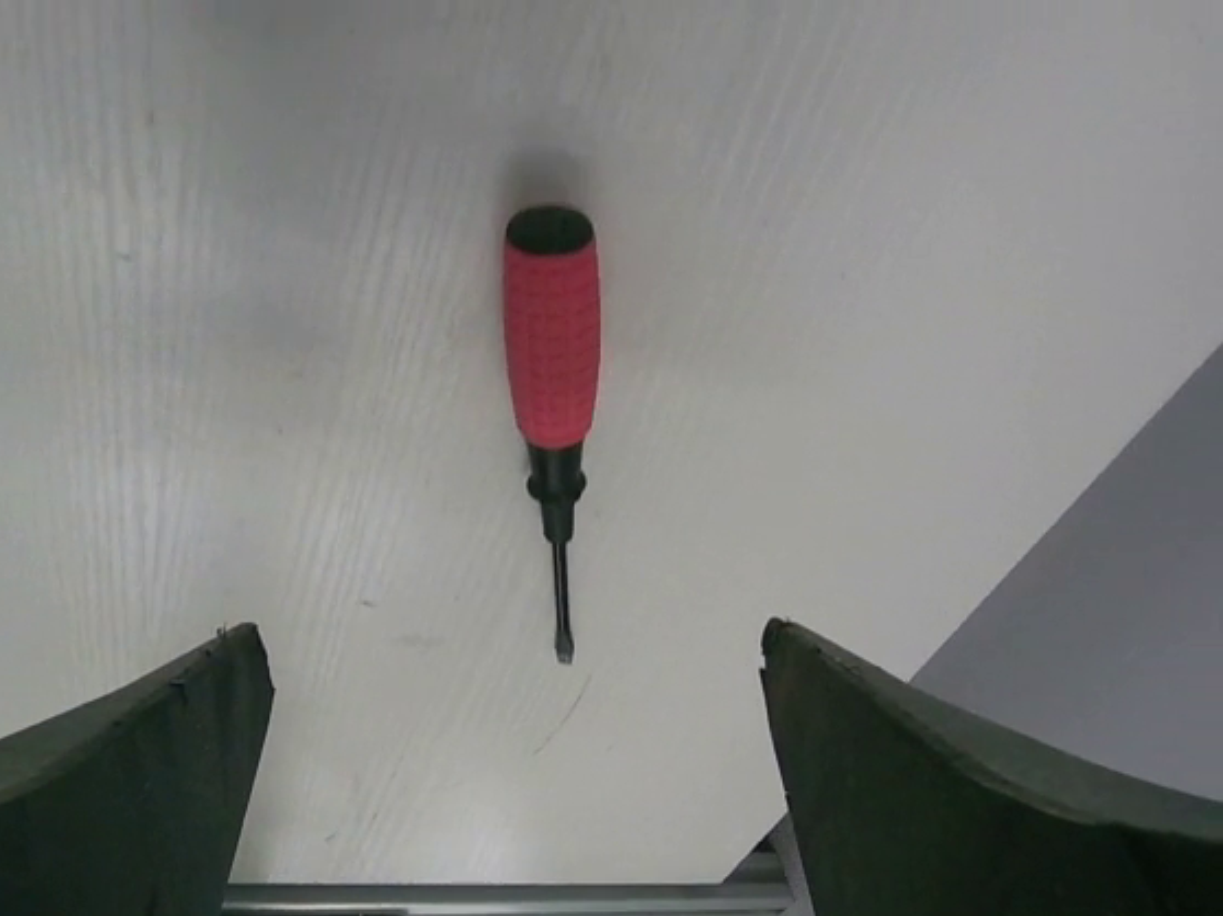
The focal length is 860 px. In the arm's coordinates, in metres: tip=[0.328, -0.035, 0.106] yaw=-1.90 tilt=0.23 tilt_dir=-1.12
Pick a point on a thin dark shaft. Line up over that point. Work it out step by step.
Thin dark shaft: pixel (557, 548)
Spot straight below the gripper: (460, 378)
Error right in the image ≈ 0.025 m
Error up in the image ≈ -0.054 m
Image right, in the arm's axes = (cos(yaw), sin(yaw)) = (cos(-1.90), sin(-1.90)) = (-0.323, -0.946)
Image up, in the arm's axes = (-sin(yaw), cos(yaw)) = (0.946, -0.323)
Move = error right * image right + error up * image up = 0.025 * (-0.323, -0.946) + (-0.054) * (0.946, -0.323) = (-0.059, -0.006) m
New position = tip + move = (0.328, -0.035) + (-0.059, -0.006) = (0.269, -0.041) m
Length of the move = sqrt((-0.059)^2 + (-0.006)^2) = 0.059 m
Lined up already (within 0.02 m)? 0.059 >= 0.02, so no
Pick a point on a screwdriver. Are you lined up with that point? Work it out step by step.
Screwdriver: pixel (549, 246)
Spot straight below the gripper: (460, 378)
Error right in the image ≈ 0.019 m
Error up in the image ≈ 0.041 m
Image right, in the arm's axes = (cos(yaw), sin(yaw)) = (cos(-1.90), sin(-1.90)) = (-0.323, -0.946)
Image up, in the arm's axes = (-sin(yaw), cos(yaw)) = (0.946, -0.323)
Move = error right * image right + error up * image up = 0.019 * (-0.323, -0.946) + 0.041 * (0.946, -0.323) = (0.033, -0.031) m
New position = tip + move = (0.328, -0.035) + (0.033, -0.031) = (0.361, -0.066) m
Length of the move = sqrt(0.033^2 + (-0.031)^2) = 0.045 m
Lined up (within 0.02 m)? 0.045 >= 0.02, so no
